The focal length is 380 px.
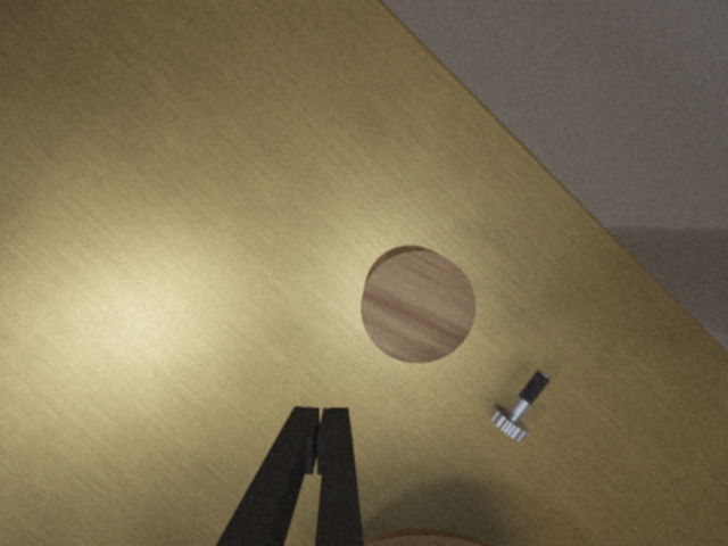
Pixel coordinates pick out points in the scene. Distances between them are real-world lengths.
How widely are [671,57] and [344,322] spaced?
1202 mm

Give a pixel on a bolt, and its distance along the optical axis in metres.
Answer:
(519,407), 0.177 metres

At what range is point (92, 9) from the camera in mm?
173

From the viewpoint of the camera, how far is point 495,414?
17.8 cm

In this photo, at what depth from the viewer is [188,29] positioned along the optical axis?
0.565 feet

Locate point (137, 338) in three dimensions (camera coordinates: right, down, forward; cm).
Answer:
(-11.6, 3.3, 19.3)

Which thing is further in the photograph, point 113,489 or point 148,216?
point 113,489

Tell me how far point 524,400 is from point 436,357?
0.061 m

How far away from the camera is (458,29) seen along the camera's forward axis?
3.078 feet

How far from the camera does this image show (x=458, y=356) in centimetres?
18.8

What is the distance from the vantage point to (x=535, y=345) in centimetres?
18.6

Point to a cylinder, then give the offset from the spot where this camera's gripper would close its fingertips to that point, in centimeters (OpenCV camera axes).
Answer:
(416, 305), offset (3.5, -3.9, 1.6)

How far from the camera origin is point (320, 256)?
18.4 cm

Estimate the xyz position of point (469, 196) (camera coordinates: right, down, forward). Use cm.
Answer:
(4.9, -3.6, 17.7)

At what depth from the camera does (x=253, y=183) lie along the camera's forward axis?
0.592 feet

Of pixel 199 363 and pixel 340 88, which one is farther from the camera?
pixel 199 363

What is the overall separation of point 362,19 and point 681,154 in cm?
114.4

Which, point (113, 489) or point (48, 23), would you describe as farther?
point (113, 489)

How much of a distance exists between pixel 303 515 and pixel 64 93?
0.242m
